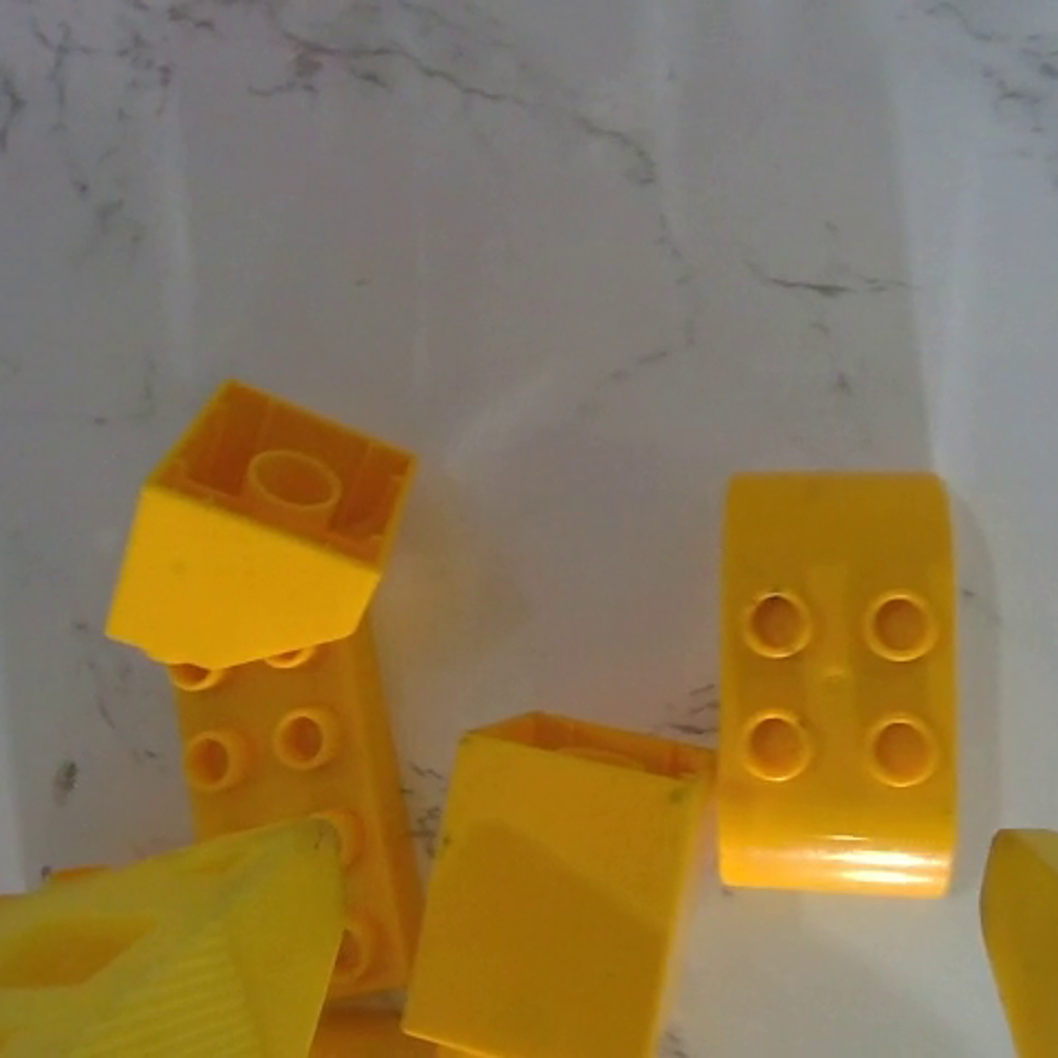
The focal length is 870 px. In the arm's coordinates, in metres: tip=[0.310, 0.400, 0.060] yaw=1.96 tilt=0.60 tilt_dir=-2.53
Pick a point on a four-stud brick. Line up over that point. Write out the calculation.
Four-stud brick: pixel (838, 679)
Going straight down, the gripper lands at: (680, 848)
Gap right in the image ≈ 0.020 m
Gap up in the image ≈ 0.020 m
Image right, in the arm's axes = (cos(yaw), sin(yaw)) = (cos(1.96), sin(1.96)) = (-0.379, 0.925)
Image up, in the arm's axes = (-sin(yaw), cos(yaw)) = (-0.925, -0.379)
Move = gap right · image right + gap up · image up = 0.020 · (-0.379, 0.925) + 0.020 · (-0.925, -0.379) = (-0.026, 0.011) m
Target = tip + move = (0.310, 0.400) + (-0.026, 0.011) = (0.284, 0.411) m
Distance to move = √((-0.026)² + 0.011²) = 0.028 m
Lined up to begin with (within 0.02 m)? 0.028 ≥ 0.02, so no
